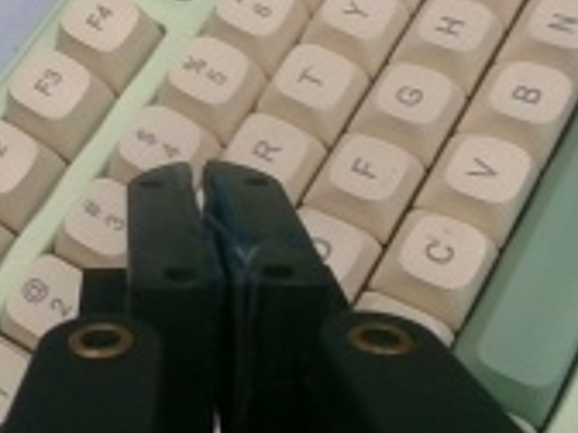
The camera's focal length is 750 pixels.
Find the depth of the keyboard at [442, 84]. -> That's 155 mm.
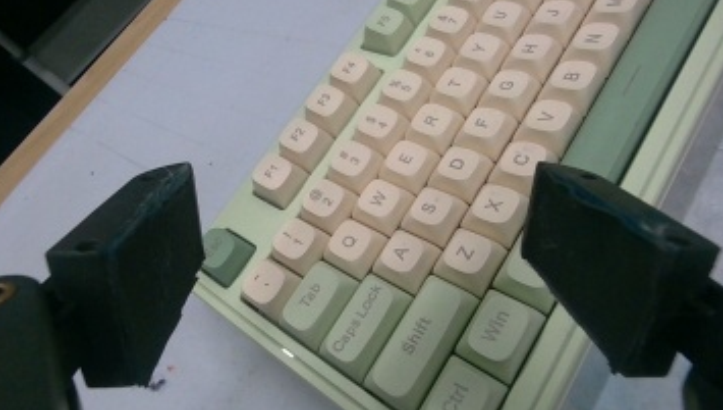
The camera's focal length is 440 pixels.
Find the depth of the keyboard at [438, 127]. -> That's 168 mm.
